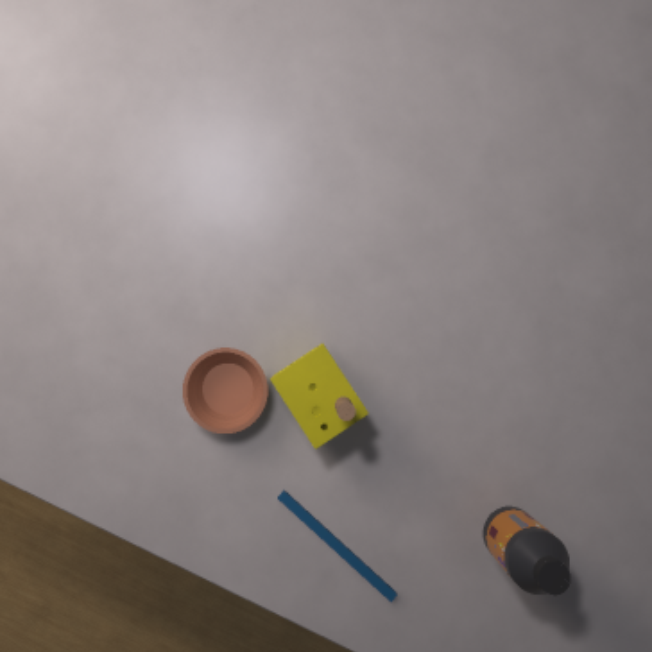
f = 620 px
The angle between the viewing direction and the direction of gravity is 2°.
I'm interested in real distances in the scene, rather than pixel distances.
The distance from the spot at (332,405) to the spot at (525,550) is 0.23 m.
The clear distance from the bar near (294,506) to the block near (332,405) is 0.06 m.
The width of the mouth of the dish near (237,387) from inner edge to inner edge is 0.08 m.
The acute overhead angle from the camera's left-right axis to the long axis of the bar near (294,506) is 42°.
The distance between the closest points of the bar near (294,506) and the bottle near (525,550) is 0.11 m.
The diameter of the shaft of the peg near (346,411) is 0.02 m.
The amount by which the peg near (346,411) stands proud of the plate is 0.05 m.
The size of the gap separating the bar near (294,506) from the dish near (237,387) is 0.09 m.
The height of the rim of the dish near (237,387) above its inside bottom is 0.02 m.
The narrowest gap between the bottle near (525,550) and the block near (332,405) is 0.18 m.
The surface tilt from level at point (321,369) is 0°.
